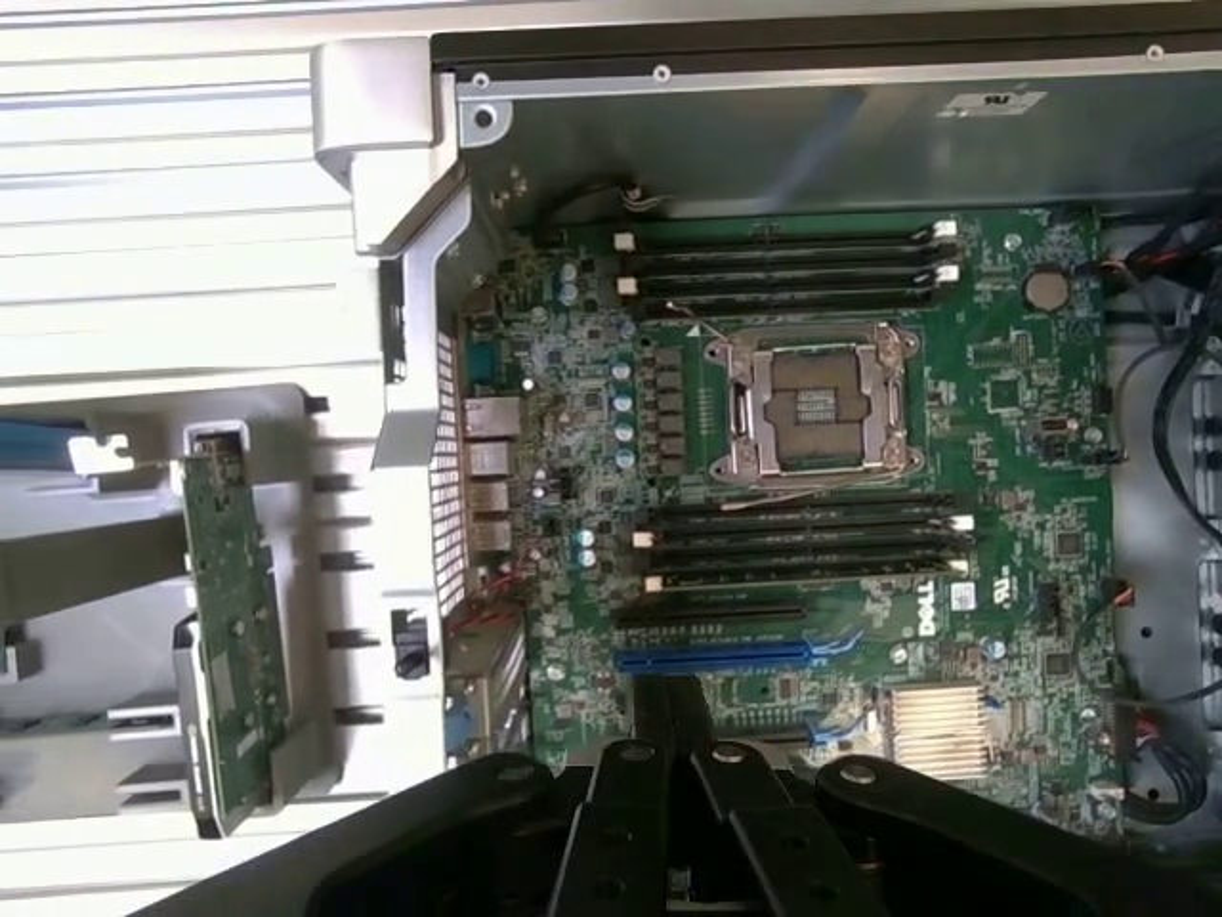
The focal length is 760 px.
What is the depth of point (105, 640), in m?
0.37
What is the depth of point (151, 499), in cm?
36.9
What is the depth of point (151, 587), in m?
0.37
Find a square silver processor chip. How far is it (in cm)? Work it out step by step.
Position in the image: (816, 390)
Endpoints: (730, 409), (903, 403)
Size in pixels = sqrt((903 - 730)^2 + (409 - 403)^2) = 173 px
Physical size: about 8.2 cm
Depth = focal length * physical size / size in pixels = 760 * 8.2 / 173 = 36.0 cm
